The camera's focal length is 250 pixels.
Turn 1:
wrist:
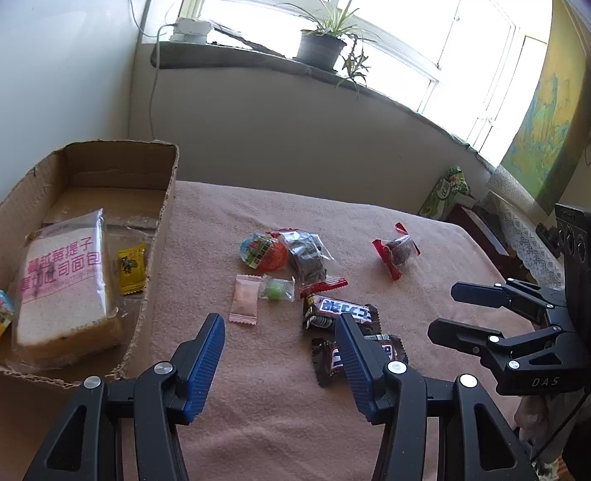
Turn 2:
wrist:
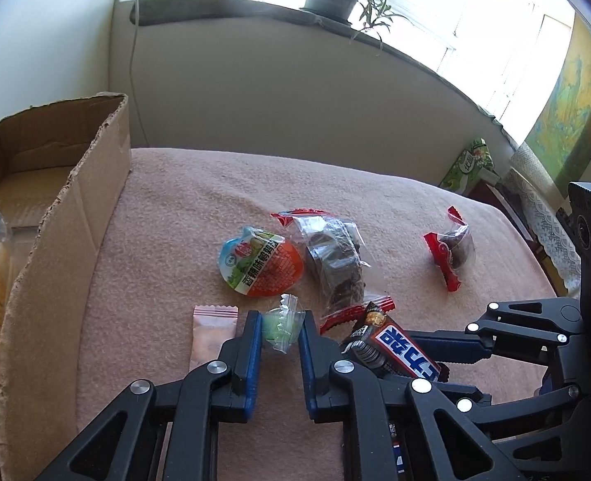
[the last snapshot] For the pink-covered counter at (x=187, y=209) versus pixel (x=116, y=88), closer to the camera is the pink-covered counter at (x=187, y=209).
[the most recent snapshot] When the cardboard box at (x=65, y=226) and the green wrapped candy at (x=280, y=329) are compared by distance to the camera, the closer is the cardboard box.
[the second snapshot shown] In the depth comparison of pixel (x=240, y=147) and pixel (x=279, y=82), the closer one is pixel (x=279, y=82).
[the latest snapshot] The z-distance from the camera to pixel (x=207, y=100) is five hundred nine millimetres.
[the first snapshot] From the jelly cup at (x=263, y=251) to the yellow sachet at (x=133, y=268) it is one hundred eighteen millimetres.
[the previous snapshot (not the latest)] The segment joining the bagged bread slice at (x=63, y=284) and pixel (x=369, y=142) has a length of eight hundred fifty-seven millimetres.
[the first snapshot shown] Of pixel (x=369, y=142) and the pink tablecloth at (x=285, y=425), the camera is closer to the pink tablecloth at (x=285, y=425).
